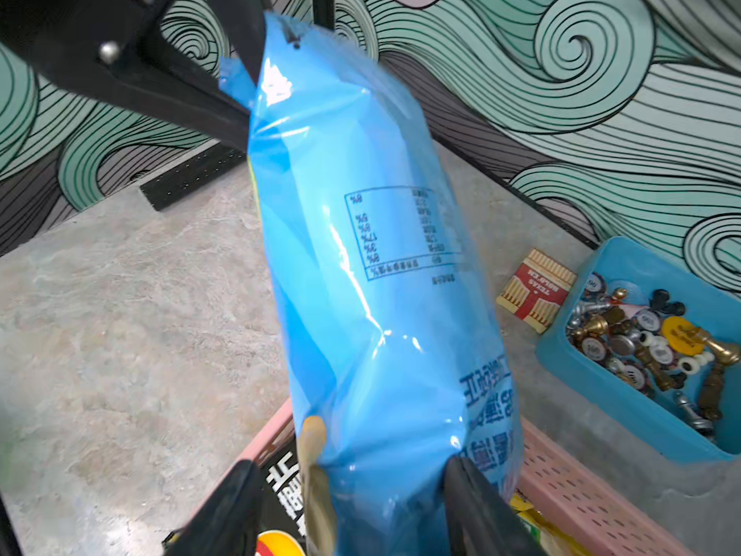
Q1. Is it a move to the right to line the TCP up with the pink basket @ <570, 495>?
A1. yes

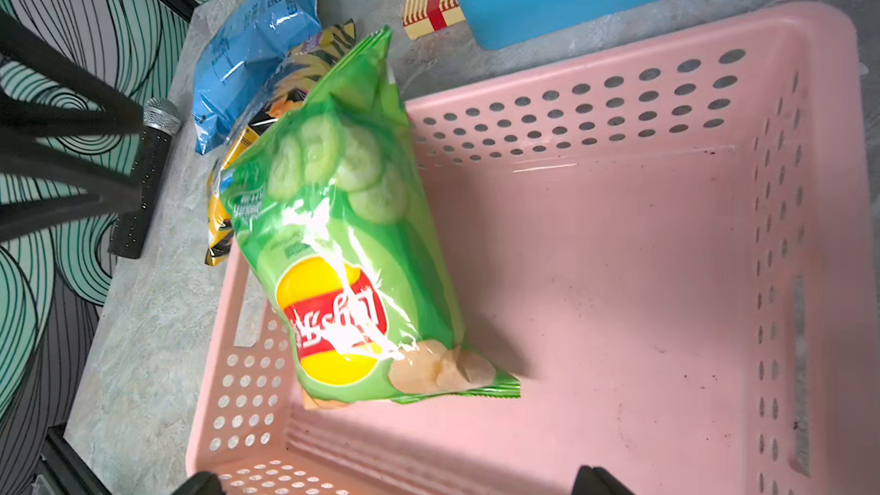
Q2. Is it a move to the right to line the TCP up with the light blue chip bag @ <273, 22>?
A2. no

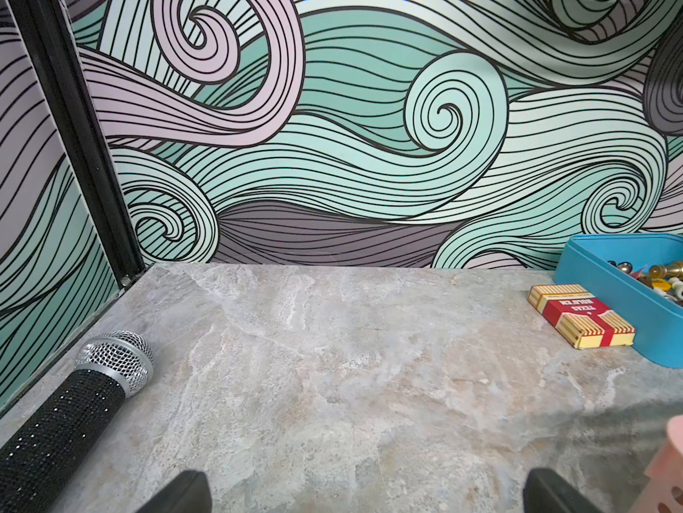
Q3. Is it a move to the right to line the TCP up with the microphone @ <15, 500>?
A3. no

